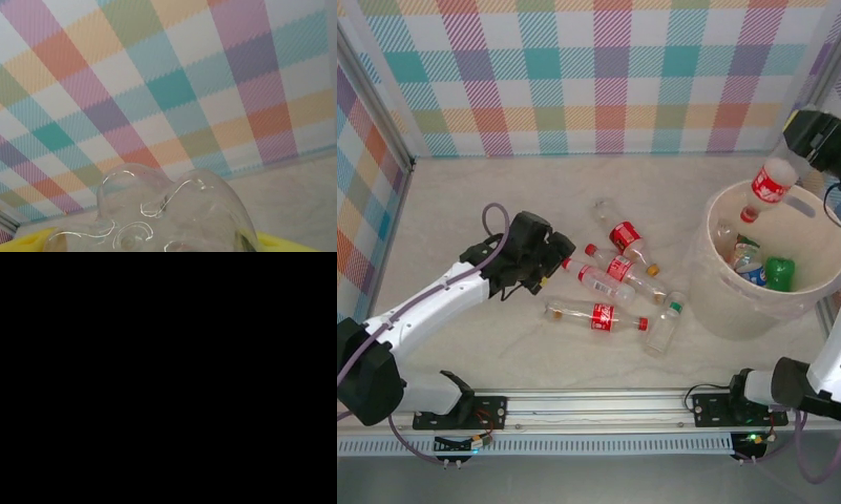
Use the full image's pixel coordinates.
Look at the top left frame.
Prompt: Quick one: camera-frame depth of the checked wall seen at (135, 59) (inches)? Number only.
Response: 22.0

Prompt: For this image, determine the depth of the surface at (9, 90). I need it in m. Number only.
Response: 0.610

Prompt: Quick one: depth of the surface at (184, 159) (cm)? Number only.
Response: 74.8

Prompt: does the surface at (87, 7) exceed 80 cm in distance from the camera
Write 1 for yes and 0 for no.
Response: 0

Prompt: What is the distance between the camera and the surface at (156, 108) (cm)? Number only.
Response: 63.8

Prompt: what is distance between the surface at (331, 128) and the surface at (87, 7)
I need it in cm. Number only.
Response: 60.3

